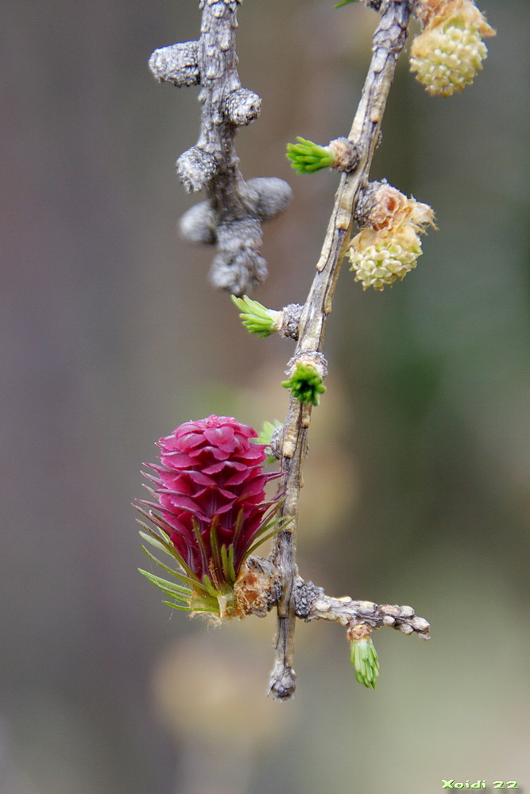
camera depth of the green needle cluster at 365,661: 3.4 inches
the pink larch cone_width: 0.5 inches
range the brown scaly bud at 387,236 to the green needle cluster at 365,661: 1.7 inches
